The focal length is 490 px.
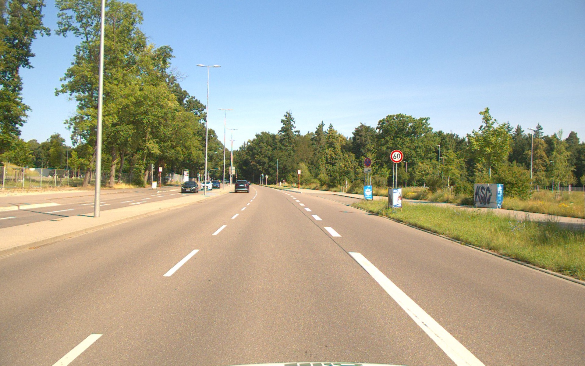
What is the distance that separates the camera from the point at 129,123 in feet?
221

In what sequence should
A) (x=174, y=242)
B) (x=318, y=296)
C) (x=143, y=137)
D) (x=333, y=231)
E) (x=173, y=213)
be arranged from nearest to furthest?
1. (x=318, y=296)
2. (x=174, y=242)
3. (x=333, y=231)
4. (x=173, y=213)
5. (x=143, y=137)

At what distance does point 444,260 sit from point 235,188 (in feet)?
172

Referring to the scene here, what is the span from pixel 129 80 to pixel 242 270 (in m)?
57.5

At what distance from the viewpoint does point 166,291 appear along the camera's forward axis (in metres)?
6.78

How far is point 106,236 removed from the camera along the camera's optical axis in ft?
43.7

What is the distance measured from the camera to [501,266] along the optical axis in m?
9.81

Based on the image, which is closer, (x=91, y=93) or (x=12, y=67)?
(x=12, y=67)

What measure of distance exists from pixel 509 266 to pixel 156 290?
6882 millimetres

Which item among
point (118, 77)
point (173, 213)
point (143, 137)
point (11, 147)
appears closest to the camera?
point (173, 213)

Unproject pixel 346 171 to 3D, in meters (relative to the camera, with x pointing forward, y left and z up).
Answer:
(79.17, -7.93, 1.34)

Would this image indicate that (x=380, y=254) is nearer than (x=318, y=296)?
No

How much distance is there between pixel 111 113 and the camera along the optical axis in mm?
55242

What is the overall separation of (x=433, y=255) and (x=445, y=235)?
437cm

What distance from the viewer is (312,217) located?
21363mm

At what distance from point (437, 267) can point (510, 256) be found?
272cm

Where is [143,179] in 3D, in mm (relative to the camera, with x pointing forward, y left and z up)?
(77809, 24360, 42)

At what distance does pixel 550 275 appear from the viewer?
8.91m

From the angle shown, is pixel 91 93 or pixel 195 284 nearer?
pixel 195 284

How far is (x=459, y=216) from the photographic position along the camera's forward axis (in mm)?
19167

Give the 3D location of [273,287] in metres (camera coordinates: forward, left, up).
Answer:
(7.24, 0.34, -1.51)

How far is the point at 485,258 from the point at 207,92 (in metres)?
41.0

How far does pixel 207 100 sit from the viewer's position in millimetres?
48320
